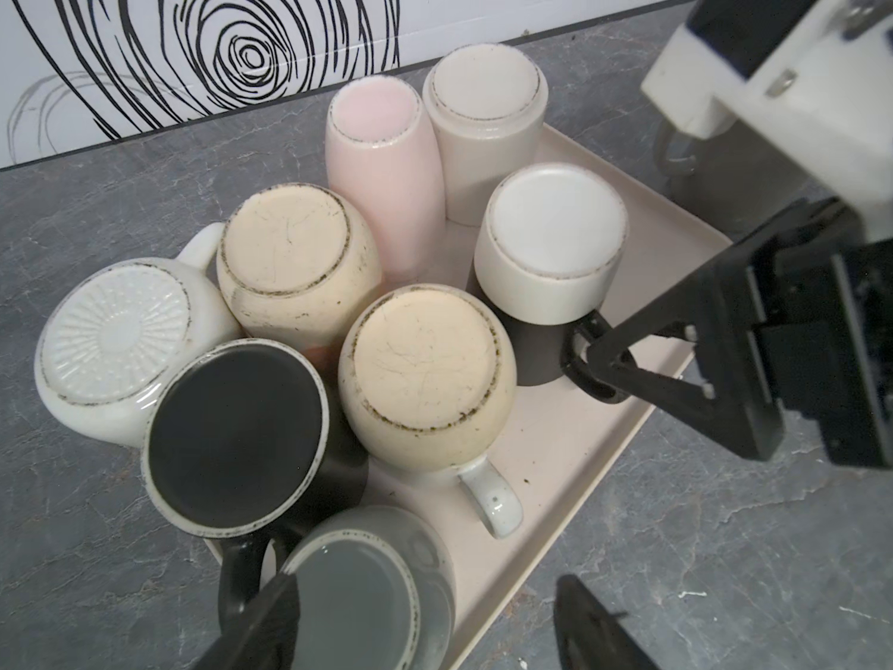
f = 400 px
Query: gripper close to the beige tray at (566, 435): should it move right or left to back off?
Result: left
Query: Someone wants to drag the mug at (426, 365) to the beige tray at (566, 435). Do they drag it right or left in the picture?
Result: right
